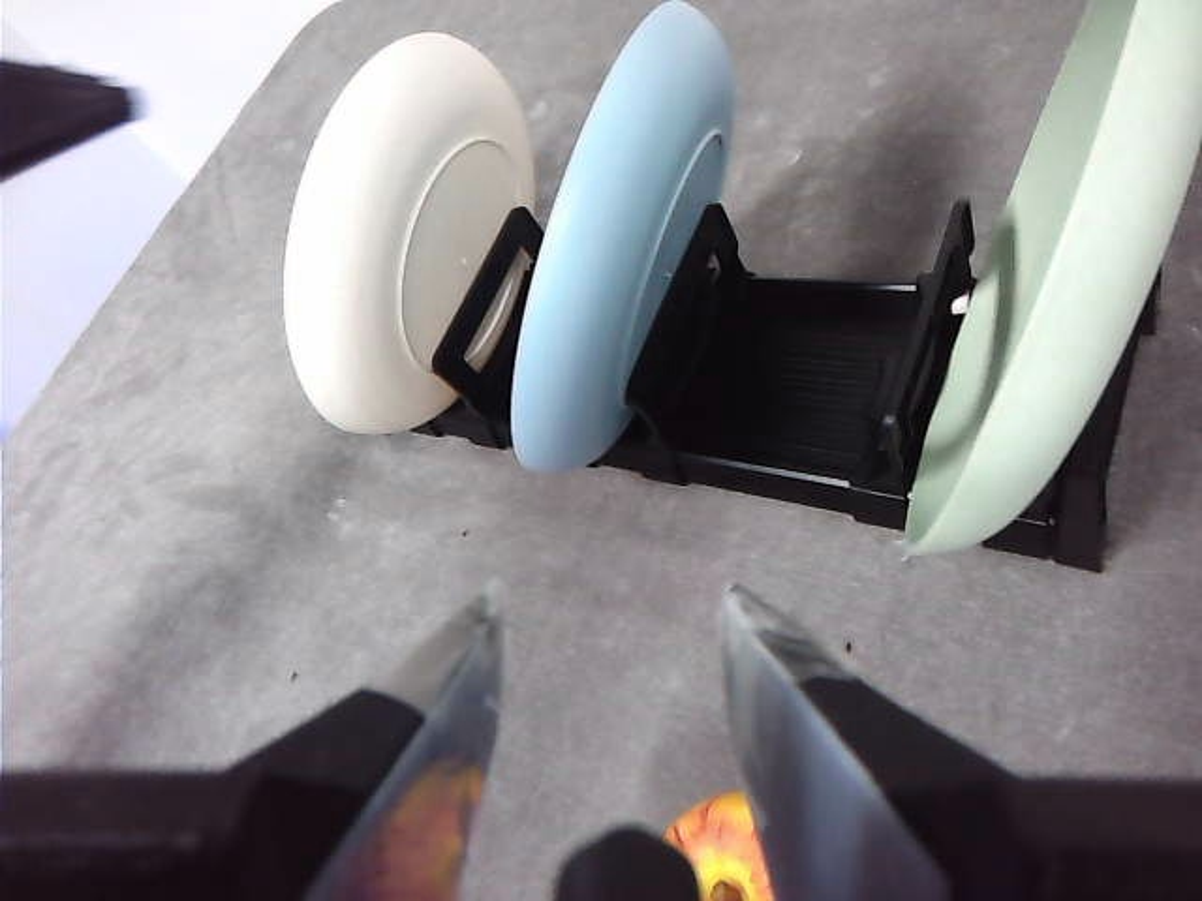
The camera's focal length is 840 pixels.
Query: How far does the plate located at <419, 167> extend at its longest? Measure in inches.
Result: Approximately 7.3 in.
